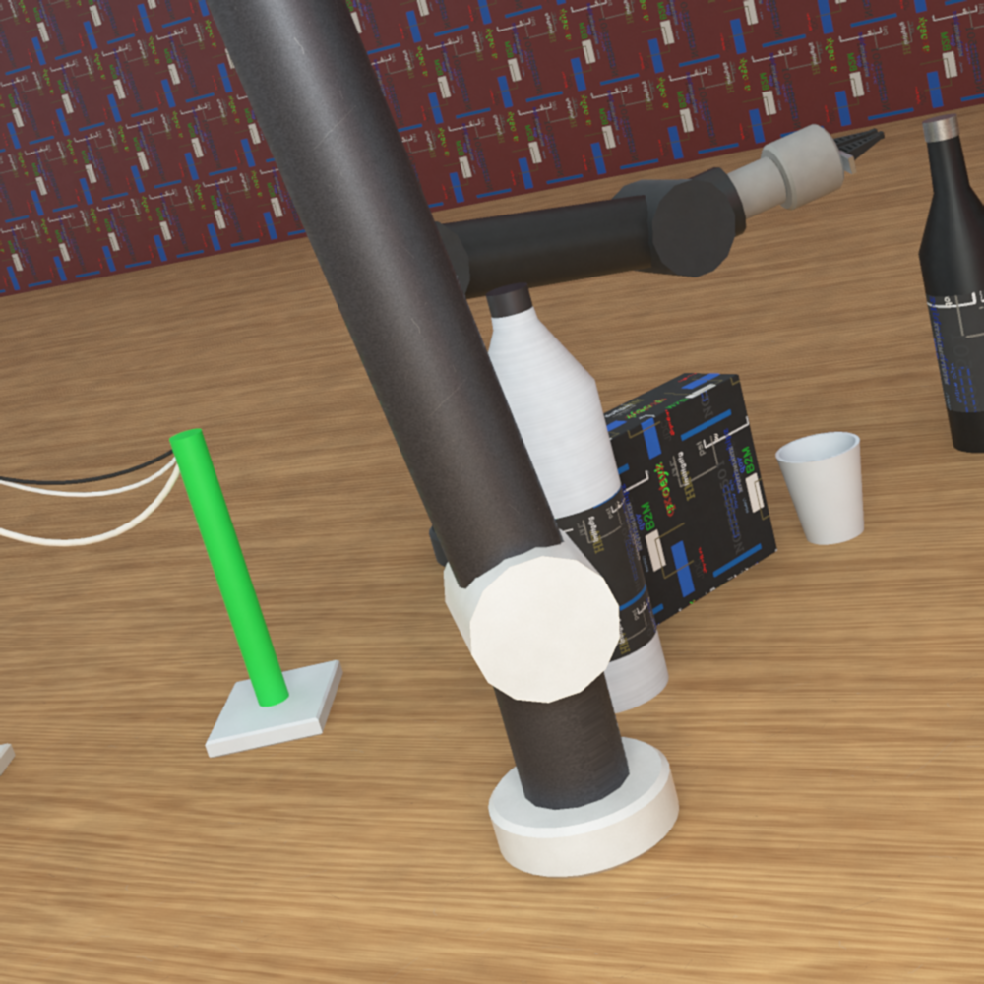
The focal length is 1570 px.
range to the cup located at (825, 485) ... 1.30 m
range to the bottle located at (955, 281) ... 1.39 m
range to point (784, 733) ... 1.04 m
